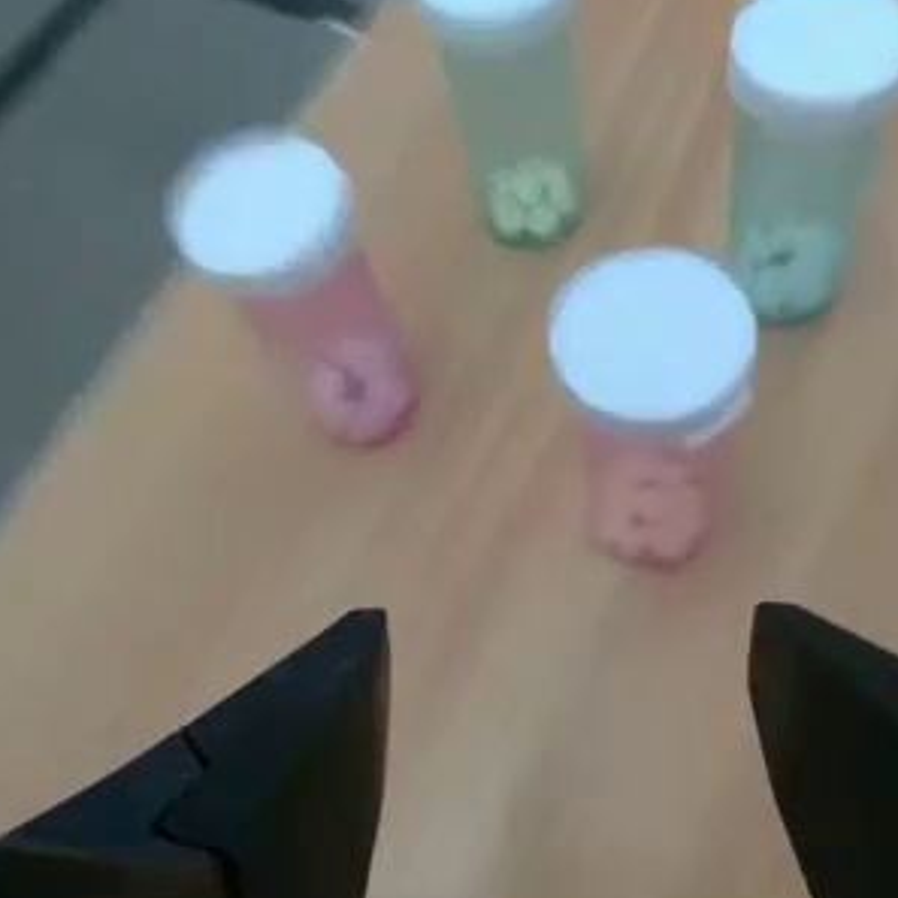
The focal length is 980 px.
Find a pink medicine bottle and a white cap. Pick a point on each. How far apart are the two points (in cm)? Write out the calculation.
Pink medicine bottle: at (654, 322), depth: about 12.5 cm
White cap: at (826, 22), depth: about 14.1 cm
Difference across the image: about 5.4 cm
Depth difference = 14.1 - 12.5 = 1.6 cm
Distance = sqrt(difference across the image^2 + depth difference^2) = sqrt(5.4^2 + 1.6^2) = 5.6 cm
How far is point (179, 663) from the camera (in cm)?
18.1
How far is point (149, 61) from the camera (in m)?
1.604
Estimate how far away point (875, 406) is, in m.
0.182
